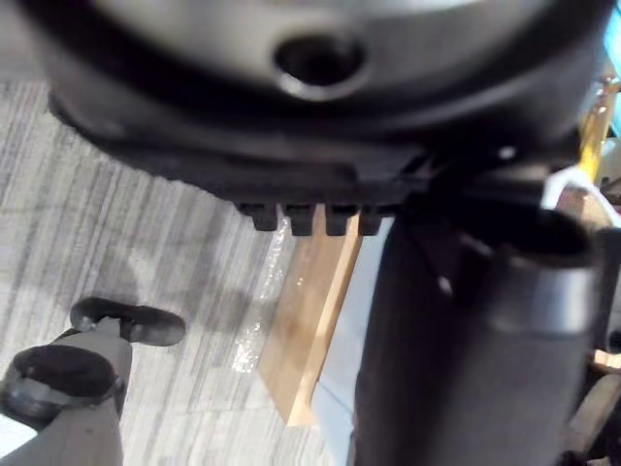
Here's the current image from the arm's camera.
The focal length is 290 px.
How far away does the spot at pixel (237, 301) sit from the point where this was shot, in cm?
67 centimeters
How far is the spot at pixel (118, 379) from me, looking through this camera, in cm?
33 centimeters
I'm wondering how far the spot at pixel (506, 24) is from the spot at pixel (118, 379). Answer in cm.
43 centimeters
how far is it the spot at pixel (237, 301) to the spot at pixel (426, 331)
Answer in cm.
67 centimeters
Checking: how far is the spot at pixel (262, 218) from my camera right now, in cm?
12 centimeters
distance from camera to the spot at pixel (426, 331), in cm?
5 centimeters
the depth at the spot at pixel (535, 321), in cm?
4 centimeters
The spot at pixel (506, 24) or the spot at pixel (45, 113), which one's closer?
the spot at pixel (506, 24)
